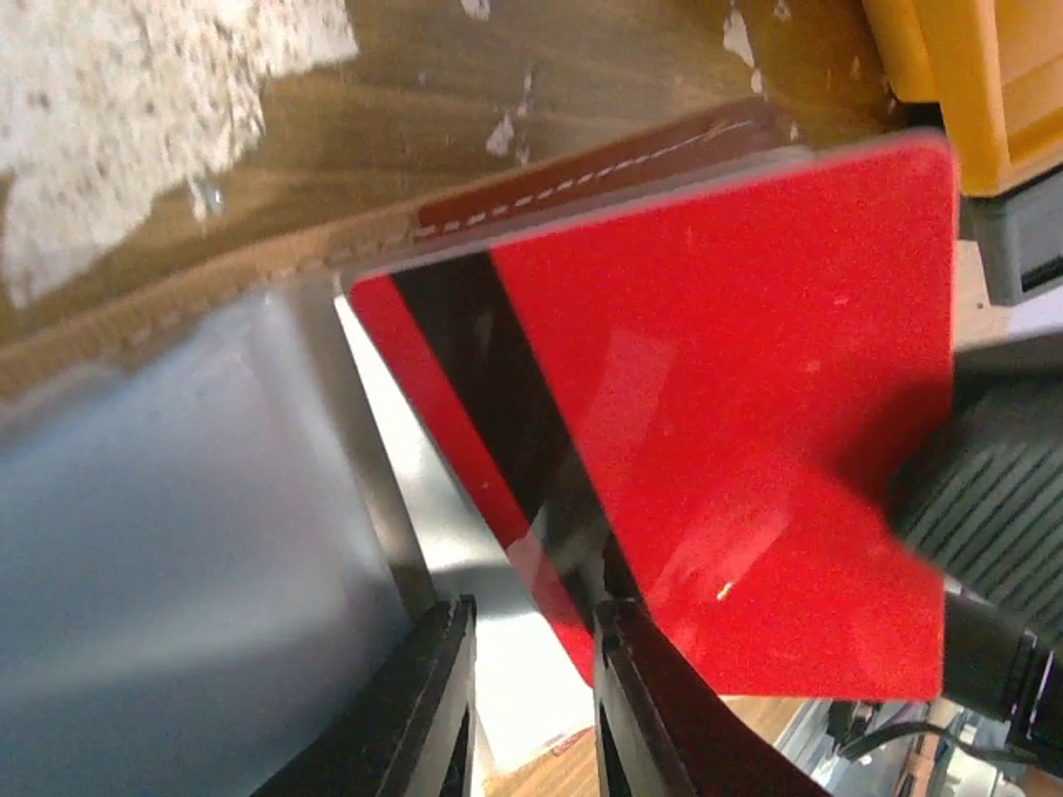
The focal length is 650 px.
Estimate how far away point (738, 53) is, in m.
0.124
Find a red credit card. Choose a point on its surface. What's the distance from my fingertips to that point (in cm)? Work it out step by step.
Where the fingertips would meet: pixel (534, 639), depth ≈ 9.5 cm
Red credit card: pixel (691, 377), depth ≈ 6.4 cm
Forward = object depth - fingertip depth = 6.4 - 9.5 = -3.1 cm
Right of the fingertips ≈ 1.5 cm
Down from the fingertips ≈ -3.7 cm
Distance = √(forward² + right² + down²) = √((-3.1)² + 1.5² + (-3.7)²) = 5.1 cm
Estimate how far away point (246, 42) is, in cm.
6.1
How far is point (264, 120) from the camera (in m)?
0.063
